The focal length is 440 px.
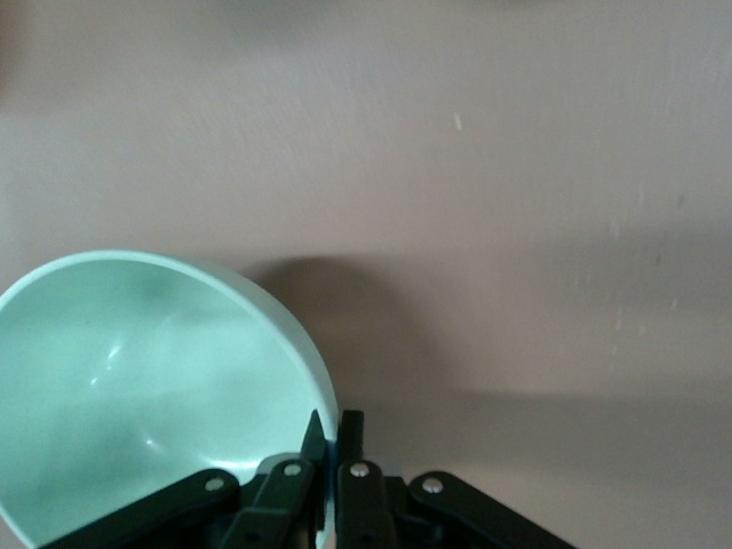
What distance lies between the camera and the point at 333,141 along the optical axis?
0.186 meters

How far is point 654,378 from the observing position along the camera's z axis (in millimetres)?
170

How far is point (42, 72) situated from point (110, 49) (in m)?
0.043

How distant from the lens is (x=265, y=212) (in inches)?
7.91

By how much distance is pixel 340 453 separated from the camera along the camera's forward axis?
130 mm

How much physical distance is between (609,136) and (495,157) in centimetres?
4.0

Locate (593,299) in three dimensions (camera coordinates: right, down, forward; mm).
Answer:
(87, 9, 171)

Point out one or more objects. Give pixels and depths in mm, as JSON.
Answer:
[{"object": "green bowl", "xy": [137, 378], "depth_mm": 188}]

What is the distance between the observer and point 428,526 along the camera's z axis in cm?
10.4

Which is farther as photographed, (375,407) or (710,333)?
(375,407)

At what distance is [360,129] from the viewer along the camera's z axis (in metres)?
0.182

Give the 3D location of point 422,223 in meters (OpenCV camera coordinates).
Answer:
(0.022, -0.022, 0.183)

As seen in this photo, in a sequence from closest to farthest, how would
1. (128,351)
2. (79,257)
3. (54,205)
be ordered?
(79,257) < (128,351) < (54,205)

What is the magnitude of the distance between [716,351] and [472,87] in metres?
0.134

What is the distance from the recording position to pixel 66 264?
133 millimetres

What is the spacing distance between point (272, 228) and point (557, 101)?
0.127 m

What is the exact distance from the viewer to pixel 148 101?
206 mm

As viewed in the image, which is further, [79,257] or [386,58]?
[386,58]
